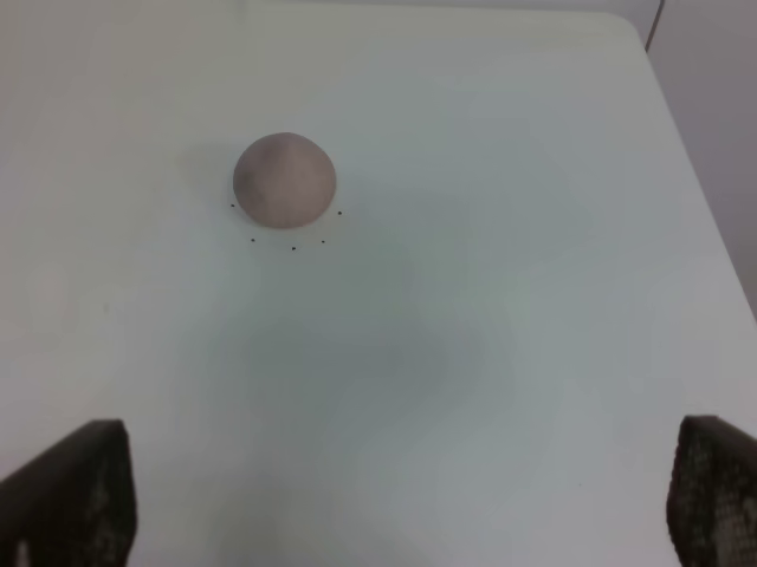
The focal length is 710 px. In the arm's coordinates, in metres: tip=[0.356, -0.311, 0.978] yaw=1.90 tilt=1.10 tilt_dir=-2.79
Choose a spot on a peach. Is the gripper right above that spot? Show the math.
Peach: at (285, 178)
Spot straight below the gripper: below the picture
Gap right in the picture ≈ -0.071 m
Gap up in the picture ≈ 0.299 m
Picture right, in the arm's axes = (cos(yaw), sin(yaw)) = (cos(1.90), sin(1.90)) = (-0.323, 0.946)
Picture up, in the arm's axes = (-sin(yaw), cos(yaw)) = (-0.946, -0.323)
Move = gap right × picture right + gap up × picture up = -0.071 × (-0.323, 0.946) + 0.299 × (-0.946, -0.323) = (-0.260, -0.164) m
Goal = tip + move = (0.356, -0.311) + (-0.260, -0.164) = (0.096, -0.475) m
Length of the move = √((-0.260)² + (-0.164)²) = 0.307 m
Lined up (within 0.02 m)? 0.307 ≥ 0.02, so no
